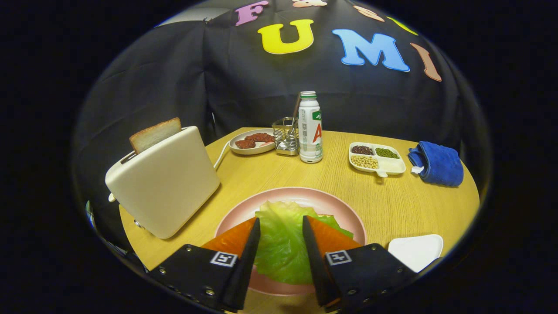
the white bottle real width (inches) = 2.1
the cream toaster depth (from camera) (inches) = 6.4
the white bottle or the pink plate in front = pink plate
